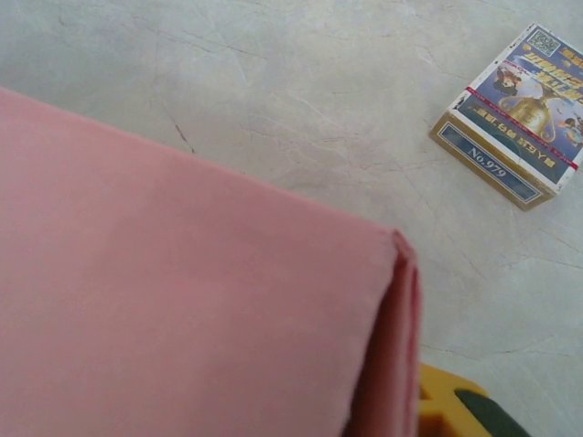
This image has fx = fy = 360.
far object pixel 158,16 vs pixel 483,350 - Pixel 158,16
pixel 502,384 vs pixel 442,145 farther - Pixel 442,145
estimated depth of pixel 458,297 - 15 centimetres
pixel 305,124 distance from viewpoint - 17 centimetres
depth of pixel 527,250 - 16 centimetres
